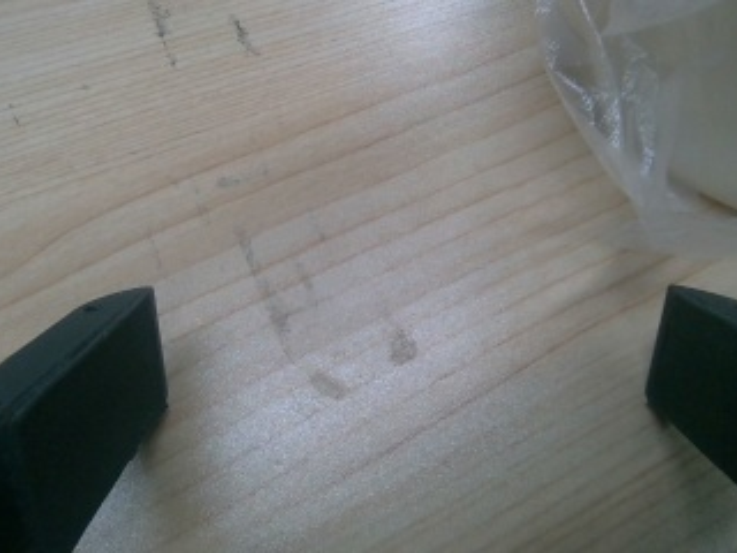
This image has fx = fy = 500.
Could you figure out which of the spot at pixel (x=335, y=524) and the spot at pixel (x=17, y=109) is farther away?
a: the spot at pixel (x=17, y=109)
b: the spot at pixel (x=335, y=524)
a
Given the spot at pixel (x=81, y=505) and the spot at pixel (x=401, y=275), return the one closer to the camera.
a: the spot at pixel (x=401, y=275)
b: the spot at pixel (x=81, y=505)
b
What's the straight distance from the spot at pixel (x=401, y=275) over to the spot at pixel (x=388, y=38)?
a: 12.3 centimetres
b: 4.3 centimetres
c: 2.5 centimetres
d: 7.3 centimetres
d
Find the depth of the spot at pixel (x=388, y=38).
a: 9.8 centimetres
b: 14.1 centimetres
b
What is the distance between the camera and the spot at pixel (x=107, y=28)?
a: 13.8 centimetres
b: 63.2 centimetres
c: 29.6 centimetres
d: 6.5 centimetres
a
Tell me how far it is between the spot at pixel (x=378, y=185) and the spot at pixel (x=107, y=28).
a: 16.0 centimetres
b: 9.1 centimetres
b
camera to the spot at pixel (x=378, y=185) distance pls
a: 12.3 centimetres
b: 8.0 centimetres
c: 5.2 centimetres
a
